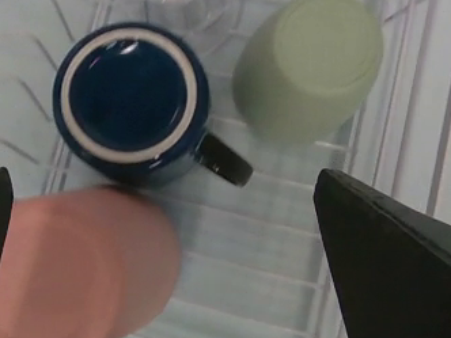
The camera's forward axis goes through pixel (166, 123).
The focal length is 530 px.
Provide the 3D position vector of the dark blue mug in the camera's frame, axes x forward, y right, z down, in cm. -> [27.3, -1.8, -1.1]
